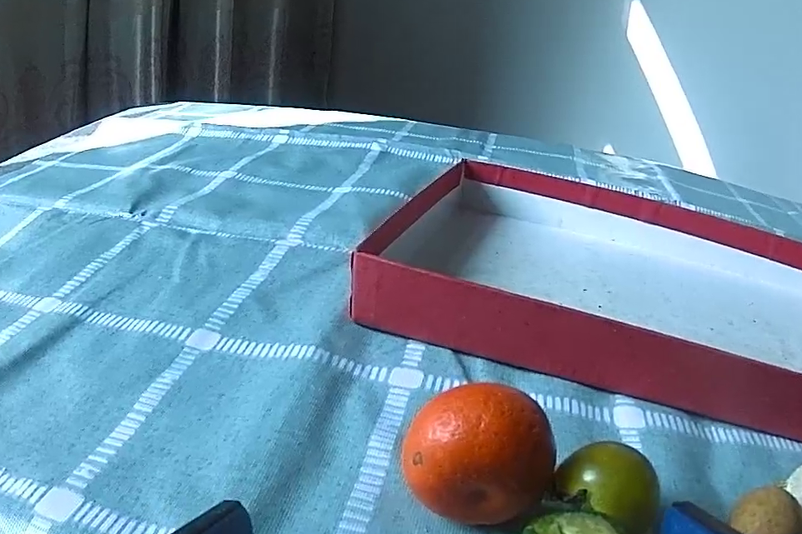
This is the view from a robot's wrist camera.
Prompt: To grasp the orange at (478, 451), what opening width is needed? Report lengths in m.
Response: 0.043 metres.

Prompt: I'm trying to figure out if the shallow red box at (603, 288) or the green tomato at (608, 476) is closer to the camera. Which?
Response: The green tomato.

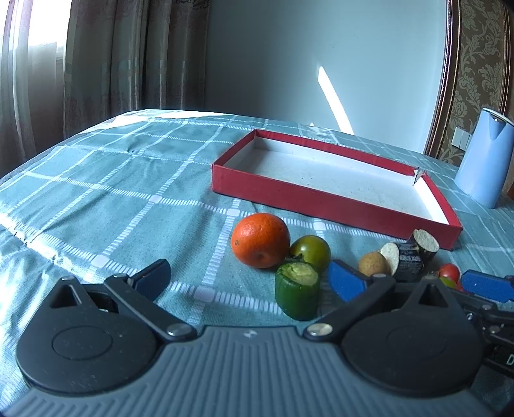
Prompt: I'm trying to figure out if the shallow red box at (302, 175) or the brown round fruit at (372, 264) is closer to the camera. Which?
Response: The brown round fruit.

